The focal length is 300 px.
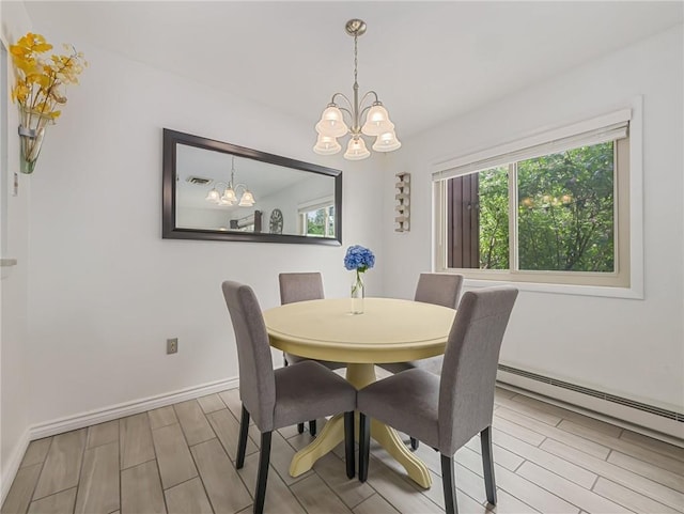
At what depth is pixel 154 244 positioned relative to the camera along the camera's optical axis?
2158 mm

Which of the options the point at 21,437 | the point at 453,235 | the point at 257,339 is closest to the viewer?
the point at 257,339

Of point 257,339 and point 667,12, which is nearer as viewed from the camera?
point 257,339

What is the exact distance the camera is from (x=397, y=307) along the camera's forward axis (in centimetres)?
195

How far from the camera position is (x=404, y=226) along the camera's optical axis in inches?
134

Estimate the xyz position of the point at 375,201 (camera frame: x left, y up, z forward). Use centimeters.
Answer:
(-40, 66, 359)

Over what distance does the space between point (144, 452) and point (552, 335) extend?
2.73 m

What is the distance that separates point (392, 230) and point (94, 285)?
9.04ft

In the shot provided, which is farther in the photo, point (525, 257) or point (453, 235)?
point (453, 235)

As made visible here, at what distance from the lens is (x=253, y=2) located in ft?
5.28

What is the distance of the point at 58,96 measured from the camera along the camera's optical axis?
158 cm

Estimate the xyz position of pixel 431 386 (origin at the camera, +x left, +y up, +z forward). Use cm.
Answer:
(-41, -59, 140)

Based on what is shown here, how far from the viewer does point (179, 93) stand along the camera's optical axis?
2266 mm

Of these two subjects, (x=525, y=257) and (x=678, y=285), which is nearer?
(x=678, y=285)

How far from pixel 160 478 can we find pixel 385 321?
1314mm

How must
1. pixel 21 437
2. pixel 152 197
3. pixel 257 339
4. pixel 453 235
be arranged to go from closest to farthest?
pixel 257 339
pixel 21 437
pixel 152 197
pixel 453 235

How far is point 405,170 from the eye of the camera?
3438mm

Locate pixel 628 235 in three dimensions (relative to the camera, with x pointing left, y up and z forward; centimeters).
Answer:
(-191, 14, 202)

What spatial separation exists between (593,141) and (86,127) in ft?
11.0

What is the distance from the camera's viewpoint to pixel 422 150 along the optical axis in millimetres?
3250

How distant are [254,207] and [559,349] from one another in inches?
102

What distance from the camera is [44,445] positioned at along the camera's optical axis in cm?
171

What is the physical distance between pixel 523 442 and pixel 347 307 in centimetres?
127
